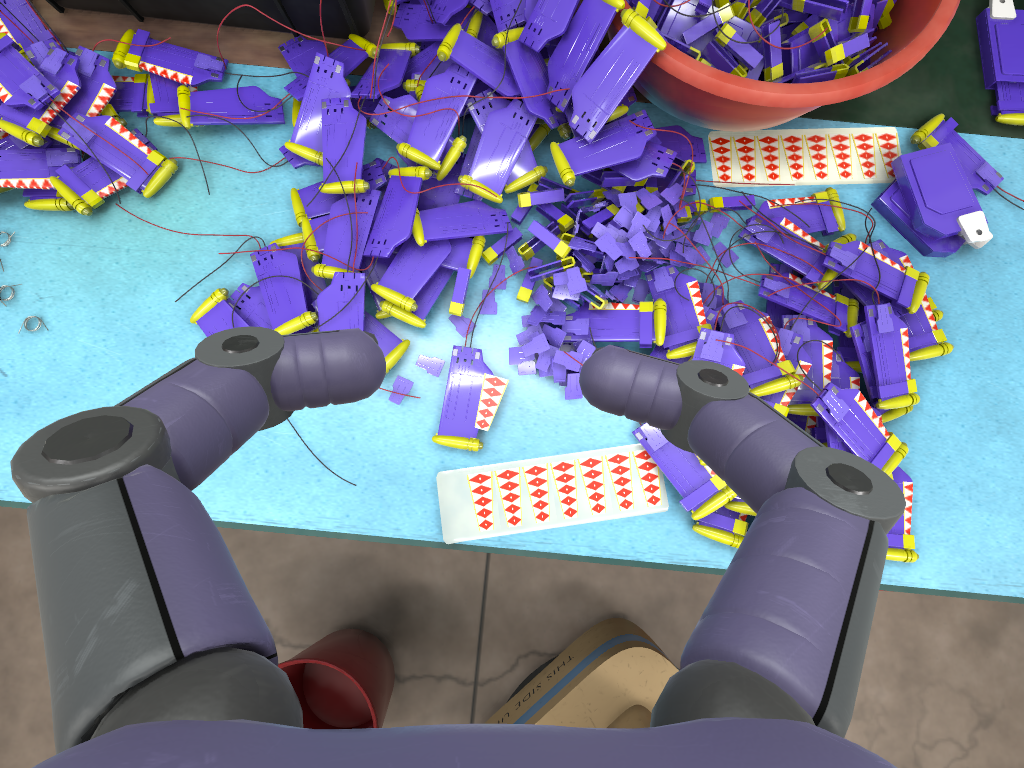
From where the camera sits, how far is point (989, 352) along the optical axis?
0.420m

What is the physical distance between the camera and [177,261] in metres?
0.422

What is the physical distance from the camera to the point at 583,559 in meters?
0.387

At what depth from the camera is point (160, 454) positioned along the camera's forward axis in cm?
7.9

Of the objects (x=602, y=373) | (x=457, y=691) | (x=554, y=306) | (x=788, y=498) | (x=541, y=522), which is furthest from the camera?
(x=457, y=691)

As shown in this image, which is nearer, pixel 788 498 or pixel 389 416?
pixel 788 498

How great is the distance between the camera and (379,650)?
3.366 ft

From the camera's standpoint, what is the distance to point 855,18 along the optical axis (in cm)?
39.2

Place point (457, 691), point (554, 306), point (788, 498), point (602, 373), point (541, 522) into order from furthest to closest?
point (457, 691) → point (554, 306) → point (541, 522) → point (602, 373) → point (788, 498)

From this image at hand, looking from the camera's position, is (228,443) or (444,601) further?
(444,601)

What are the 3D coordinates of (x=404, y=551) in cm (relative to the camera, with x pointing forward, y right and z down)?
(111.1, -24.3, 37.9)

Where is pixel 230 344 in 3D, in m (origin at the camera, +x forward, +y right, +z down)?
(0.104, -0.059, -0.008)

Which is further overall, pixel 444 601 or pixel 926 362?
pixel 444 601

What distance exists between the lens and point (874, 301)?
40.5cm

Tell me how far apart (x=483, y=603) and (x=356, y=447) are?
2.710 ft

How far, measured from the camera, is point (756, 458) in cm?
9.4

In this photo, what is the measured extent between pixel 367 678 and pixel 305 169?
84.9 cm

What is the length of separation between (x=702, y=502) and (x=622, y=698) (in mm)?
700

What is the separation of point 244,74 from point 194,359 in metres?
0.486

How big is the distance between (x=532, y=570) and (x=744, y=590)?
111.3 cm

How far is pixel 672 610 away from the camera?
43.30 inches

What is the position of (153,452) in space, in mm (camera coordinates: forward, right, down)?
(77, -56, 11)

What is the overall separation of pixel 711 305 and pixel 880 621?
1.125 metres
